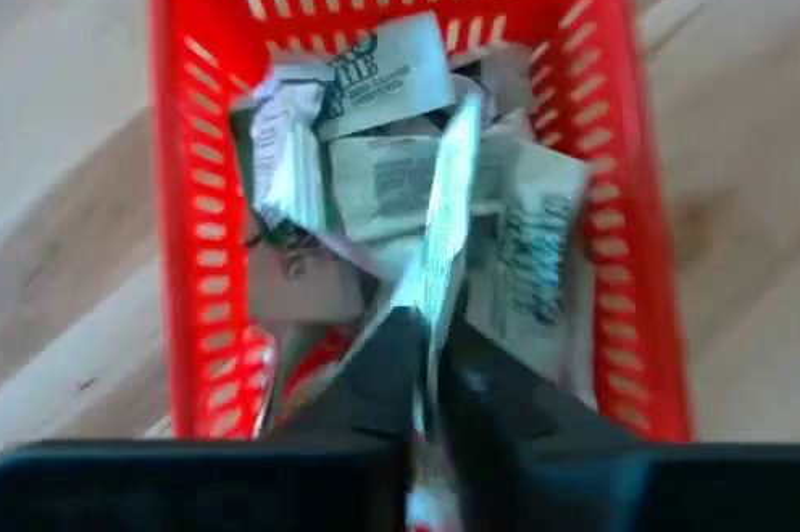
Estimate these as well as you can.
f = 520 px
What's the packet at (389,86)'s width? Around 3.1cm, I'd say.
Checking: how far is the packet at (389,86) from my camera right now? Its depth is about 13.2cm.
